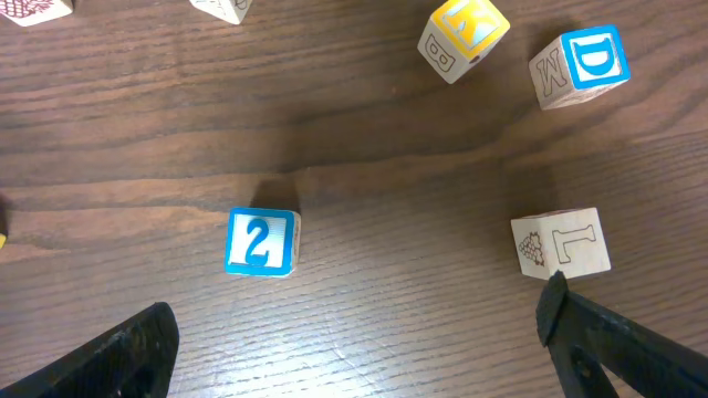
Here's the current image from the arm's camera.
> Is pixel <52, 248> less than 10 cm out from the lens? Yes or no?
no
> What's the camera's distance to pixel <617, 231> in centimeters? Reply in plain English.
The camera is separated from pixel <617, 231> by 20.2 cm.
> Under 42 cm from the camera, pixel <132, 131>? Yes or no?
yes
